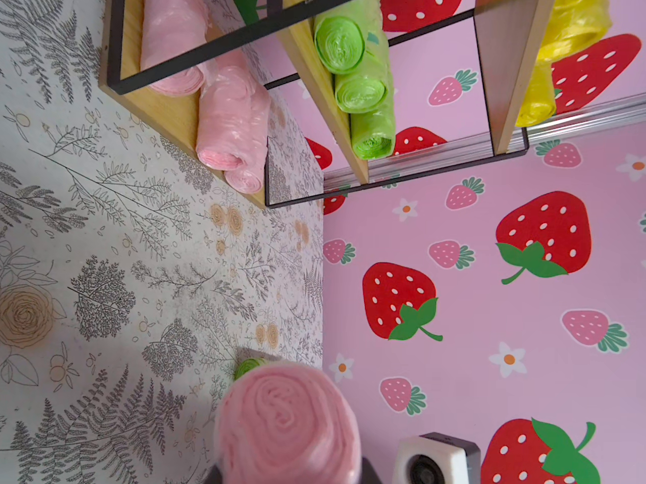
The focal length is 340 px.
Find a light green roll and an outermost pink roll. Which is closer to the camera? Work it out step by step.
Light green roll: pixel (342, 27), depth ≈ 27.9 cm
Outermost pink roll: pixel (287, 441), depth ≈ 8.0 cm
Depths: 8.0 < 27.9
Answer: outermost pink roll
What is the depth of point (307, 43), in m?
0.279
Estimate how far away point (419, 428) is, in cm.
66.6
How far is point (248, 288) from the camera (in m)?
0.477
